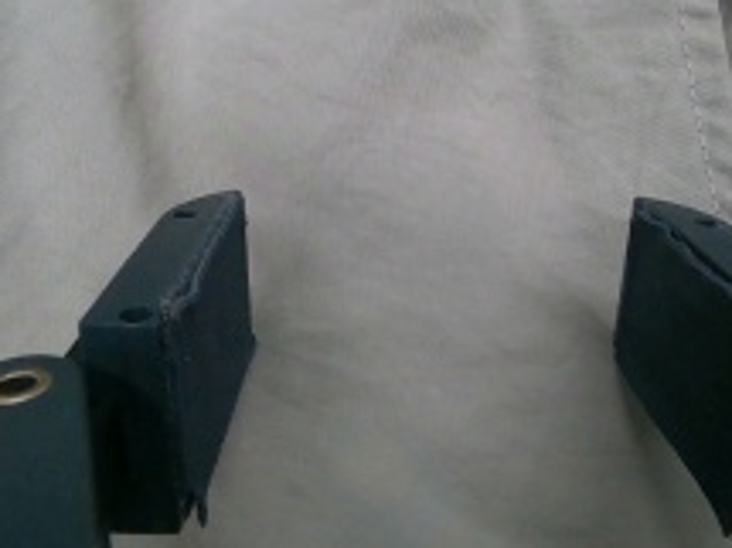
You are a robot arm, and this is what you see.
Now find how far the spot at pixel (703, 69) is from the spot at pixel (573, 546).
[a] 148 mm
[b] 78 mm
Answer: [b]
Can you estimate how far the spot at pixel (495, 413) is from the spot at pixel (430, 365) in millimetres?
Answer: 10 mm
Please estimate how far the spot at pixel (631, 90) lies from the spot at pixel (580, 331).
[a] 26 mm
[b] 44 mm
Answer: [b]
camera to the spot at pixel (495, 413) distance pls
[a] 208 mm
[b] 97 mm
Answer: [b]
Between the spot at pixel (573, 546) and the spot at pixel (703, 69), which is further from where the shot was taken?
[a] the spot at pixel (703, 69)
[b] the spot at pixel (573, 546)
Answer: [a]
